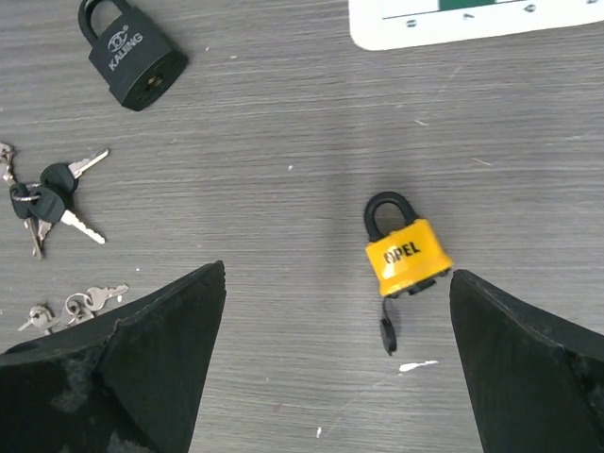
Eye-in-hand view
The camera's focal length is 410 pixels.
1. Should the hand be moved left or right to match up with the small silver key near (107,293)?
left
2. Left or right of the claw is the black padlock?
left
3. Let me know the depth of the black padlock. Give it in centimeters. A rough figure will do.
28cm
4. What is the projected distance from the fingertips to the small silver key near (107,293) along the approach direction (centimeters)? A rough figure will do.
8cm
